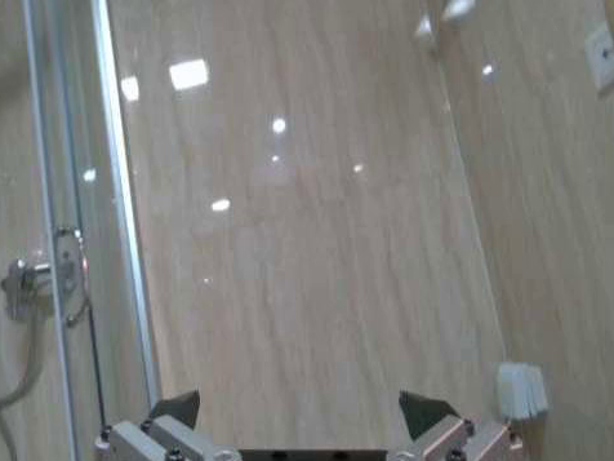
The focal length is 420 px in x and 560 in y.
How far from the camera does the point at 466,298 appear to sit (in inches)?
55.16

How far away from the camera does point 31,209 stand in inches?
50.14

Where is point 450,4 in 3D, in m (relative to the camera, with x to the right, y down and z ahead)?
(0.464, -0.548, 1.432)

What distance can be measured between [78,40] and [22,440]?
0.924 m

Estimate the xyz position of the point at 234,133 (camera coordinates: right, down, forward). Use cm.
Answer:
(-24.3, -24.1, 140.5)

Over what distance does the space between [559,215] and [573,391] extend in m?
0.347

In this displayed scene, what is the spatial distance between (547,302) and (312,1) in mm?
1040

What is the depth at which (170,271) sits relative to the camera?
1.299m

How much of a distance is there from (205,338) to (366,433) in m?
0.542

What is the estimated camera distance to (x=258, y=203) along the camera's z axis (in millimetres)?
1375

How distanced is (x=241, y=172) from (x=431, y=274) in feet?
2.198

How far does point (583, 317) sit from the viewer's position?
1.048 metres

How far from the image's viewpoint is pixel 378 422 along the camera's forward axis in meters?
1.294

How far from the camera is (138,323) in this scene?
1.234 metres

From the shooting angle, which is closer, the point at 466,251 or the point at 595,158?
the point at 595,158

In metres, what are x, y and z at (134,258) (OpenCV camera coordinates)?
(-0.527, 0.064, 1.257)

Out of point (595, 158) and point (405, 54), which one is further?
point (405, 54)

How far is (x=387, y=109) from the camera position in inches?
58.65

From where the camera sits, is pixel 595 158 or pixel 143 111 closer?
pixel 595 158

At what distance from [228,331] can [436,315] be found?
66.7cm

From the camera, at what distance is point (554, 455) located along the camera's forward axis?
1215 millimetres
